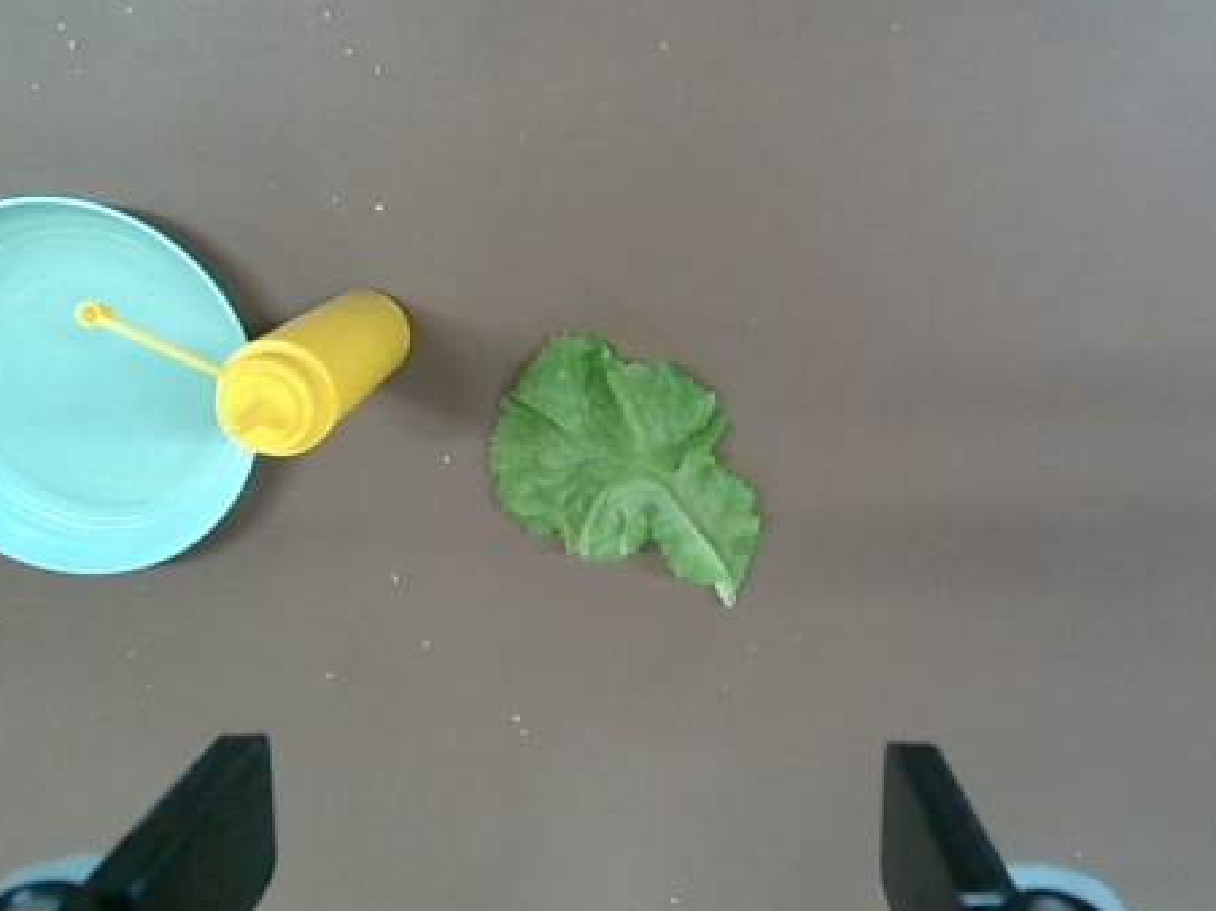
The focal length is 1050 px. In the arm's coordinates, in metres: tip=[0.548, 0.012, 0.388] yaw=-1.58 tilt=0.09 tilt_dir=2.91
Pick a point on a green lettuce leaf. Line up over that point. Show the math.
Green lettuce leaf: pixel (605, 464)
Going straight down, the gripper lands at: (643, 352)
Offset right in the picture ≈ -0.020 m
Offset up in the picture ≈ -0.058 m
Picture right, in the arm's axes = (cos(yaw), sin(yaw)) = (cos(-1.58), sin(-1.58)) = (-0.009, -1.000)
Picture up, in the arm's axes = (-sin(yaw), cos(yaw)) = (1.000, -0.009)
Move = offset right * picture right + offset up * picture up = -0.020 * (-0.009, -1.000) + (-0.058) * (1.000, -0.009) = (-0.058, 0.021) m
New position = tip + move = (0.548, 0.012) + (-0.058, 0.021) = (0.490, 0.033) m
Length of the move = sqrt((-0.058)^2 + 0.021^2) = 0.062 m
Lined up to begin with (within 0.02 m)? 0.062 >= 0.02, so no
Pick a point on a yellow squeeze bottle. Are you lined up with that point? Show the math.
Yellow squeeze bottle: pixel (287, 389)
Going straight down, the gripper lands at: (643, 352)
Offset right in the picture ≈ -0.132 m
Offset up in the picture ≈ 0.013 m (measured parallel to the ground, though from here the point appears below the landing spot)
Picture right, in the arm's axes = (cos(yaw), sin(yaw)) = (cos(-1.58), sin(-1.58)) = (-0.009, -1.000)
Picture up, in the arm's axes = (-sin(yaw), cos(yaw)) = (1.000, -0.009)
Move = offset right * picture right + offset up * picture up = -0.132 * (-0.009, -1.000) + 0.013 * (1.000, -0.009) = (0.014, 0.132) m
New position = tip + move = (0.548, 0.012) + (0.014, 0.132) = (0.562, 0.144) m
Length of the move = sqrt(0.014^2 + 0.132^2) = 0.133 m
Lined up (within 0.02 m)? 0.133 >= 0.02, so no
